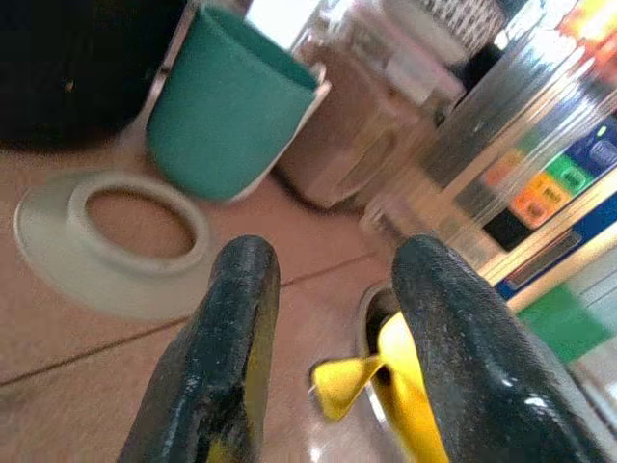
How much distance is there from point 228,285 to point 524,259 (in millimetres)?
350

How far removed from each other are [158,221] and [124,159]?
0.163ft

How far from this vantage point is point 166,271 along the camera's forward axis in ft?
0.587

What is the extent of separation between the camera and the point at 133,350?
0.152 metres

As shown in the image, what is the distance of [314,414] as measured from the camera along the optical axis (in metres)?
0.182

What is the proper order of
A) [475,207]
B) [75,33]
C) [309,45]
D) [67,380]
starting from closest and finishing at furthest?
[67,380], [75,33], [309,45], [475,207]

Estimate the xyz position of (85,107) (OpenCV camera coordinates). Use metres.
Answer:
(-0.112, -0.063, 0.188)

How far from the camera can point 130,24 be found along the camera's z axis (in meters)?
0.172

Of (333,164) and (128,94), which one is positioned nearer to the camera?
(128,94)

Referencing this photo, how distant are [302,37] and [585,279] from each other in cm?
31.4

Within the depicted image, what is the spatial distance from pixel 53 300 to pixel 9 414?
4.3 cm

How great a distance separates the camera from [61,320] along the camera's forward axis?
143 millimetres

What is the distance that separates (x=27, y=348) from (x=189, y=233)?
3.70 inches

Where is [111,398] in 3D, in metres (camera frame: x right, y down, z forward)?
(-0.071, 0.058, 0.135)

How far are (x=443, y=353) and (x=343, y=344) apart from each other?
0.540 feet

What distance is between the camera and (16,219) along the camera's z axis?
160mm

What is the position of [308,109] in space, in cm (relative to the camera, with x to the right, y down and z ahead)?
(-0.3, -7.0, 21.6)

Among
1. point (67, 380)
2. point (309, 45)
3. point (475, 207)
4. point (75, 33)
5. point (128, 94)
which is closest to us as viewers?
point (67, 380)

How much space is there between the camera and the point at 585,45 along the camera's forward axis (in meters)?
0.260

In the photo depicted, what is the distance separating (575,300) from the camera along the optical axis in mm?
333

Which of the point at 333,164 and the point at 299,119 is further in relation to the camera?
the point at 333,164

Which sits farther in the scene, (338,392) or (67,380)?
(338,392)

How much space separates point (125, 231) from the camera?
0.187 m
